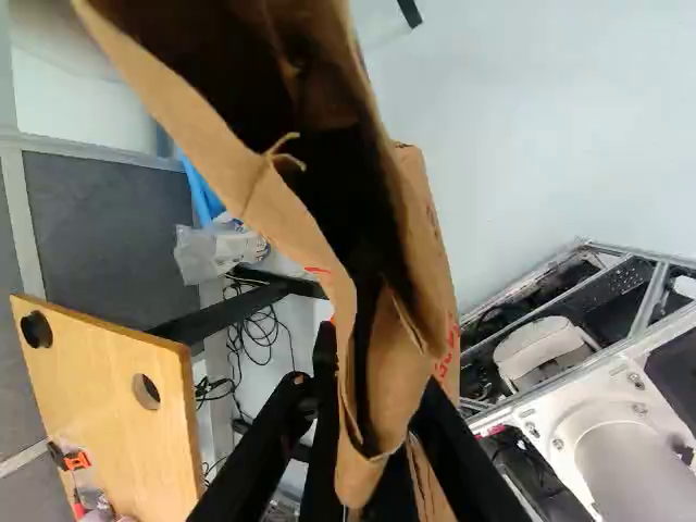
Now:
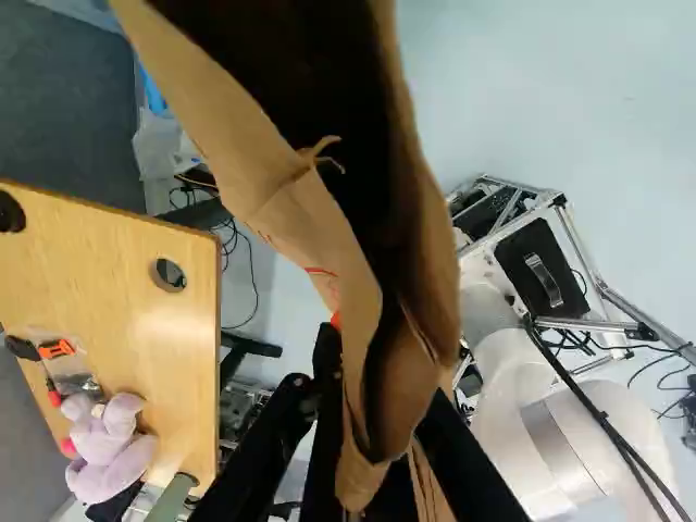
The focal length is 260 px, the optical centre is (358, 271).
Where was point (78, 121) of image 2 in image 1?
[138, 243]
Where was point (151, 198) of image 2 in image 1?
[203, 298]
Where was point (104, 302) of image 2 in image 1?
[105, 418]
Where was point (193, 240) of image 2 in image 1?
[159, 353]
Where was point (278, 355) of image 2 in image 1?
hidden
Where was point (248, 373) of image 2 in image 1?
[298, 483]
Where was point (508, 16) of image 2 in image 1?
[521, 59]
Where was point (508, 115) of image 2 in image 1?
[553, 154]
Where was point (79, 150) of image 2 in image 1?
[138, 266]
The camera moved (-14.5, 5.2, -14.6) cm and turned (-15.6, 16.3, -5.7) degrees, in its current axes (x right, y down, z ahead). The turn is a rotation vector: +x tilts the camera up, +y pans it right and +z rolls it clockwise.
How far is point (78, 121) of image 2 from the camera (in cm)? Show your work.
Same point in image 1: (138, 243)
Lens distortion: too large to triangulate
Depth by eye ≈ 73.8 cm
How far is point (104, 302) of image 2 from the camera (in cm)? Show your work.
Same point in image 1: (105, 418)
Lens distortion: too large to triangulate
Depth by eye ≈ 57.6 cm
